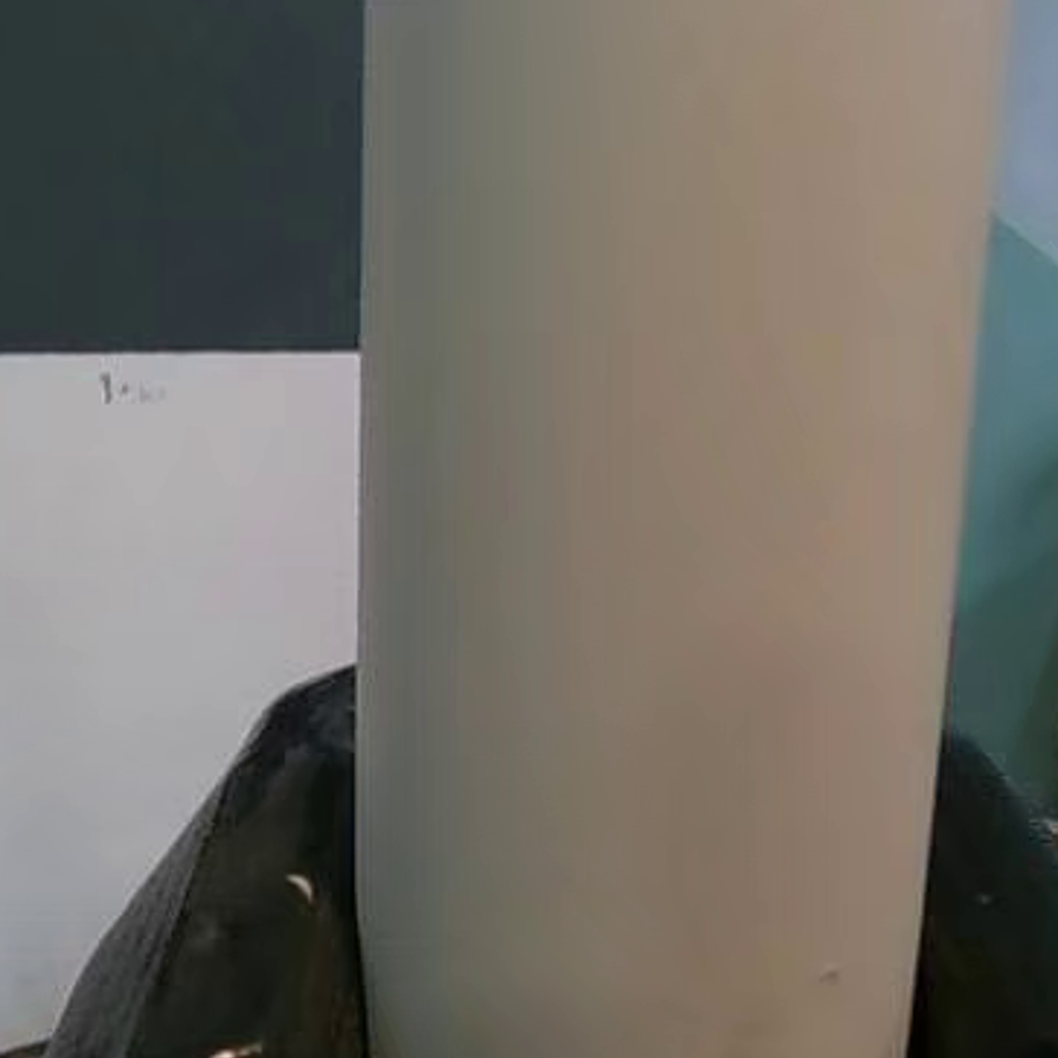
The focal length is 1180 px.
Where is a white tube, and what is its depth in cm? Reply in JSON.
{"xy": [681, 196], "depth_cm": 5.5}
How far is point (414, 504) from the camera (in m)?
0.061
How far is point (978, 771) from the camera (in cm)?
7.0
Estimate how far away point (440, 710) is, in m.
0.060
